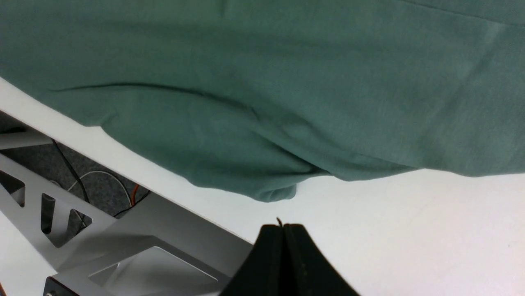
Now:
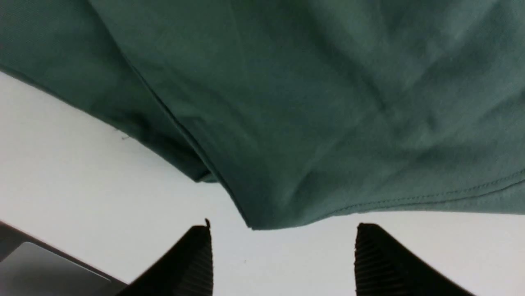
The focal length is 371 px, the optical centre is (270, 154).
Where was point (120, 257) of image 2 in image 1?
[191, 197]
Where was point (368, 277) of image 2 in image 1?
on the gripper
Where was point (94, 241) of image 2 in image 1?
[174, 185]
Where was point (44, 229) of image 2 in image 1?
[143, 180]
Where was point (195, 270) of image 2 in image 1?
on the gripper
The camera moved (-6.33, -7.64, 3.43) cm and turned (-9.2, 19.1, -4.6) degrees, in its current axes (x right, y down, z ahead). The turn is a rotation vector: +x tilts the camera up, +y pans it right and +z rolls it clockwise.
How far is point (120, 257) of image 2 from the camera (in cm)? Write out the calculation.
In image 1: (191, 197)
Lens distortion: small
Corrected for the turn = (191, 197) rotated by (9.2, -19.1, 4.6) degrees = (45, 126)
Disparity in y = 126 - 257 = -131 px
Pixels from centre = 126 - 154 = -28 px
Depth = (focal length * move down - pixels from centre * move ahead) / disparity = (371 * (-7.64) - (-28) * 3.43) / (-131) = (-2834.44 - (-96.04)) / (-131) = -2738.4 / (-131) = 20.9 cm
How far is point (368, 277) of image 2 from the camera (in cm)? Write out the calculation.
In image 1: it moves with the camera, so can't triangulate
Depth ~ 10.3 cm
